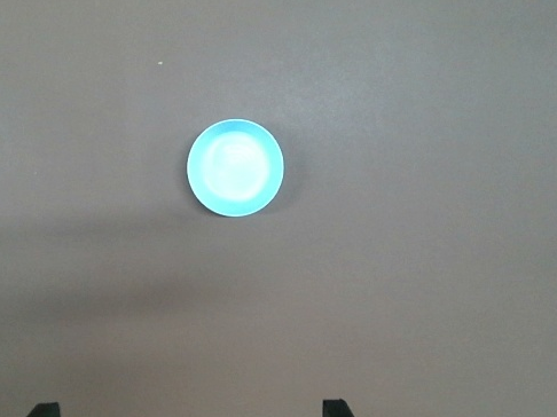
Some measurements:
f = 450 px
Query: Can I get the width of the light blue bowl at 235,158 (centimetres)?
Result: 12.3 centimetres
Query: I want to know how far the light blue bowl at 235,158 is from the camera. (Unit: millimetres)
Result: 582 millimetres
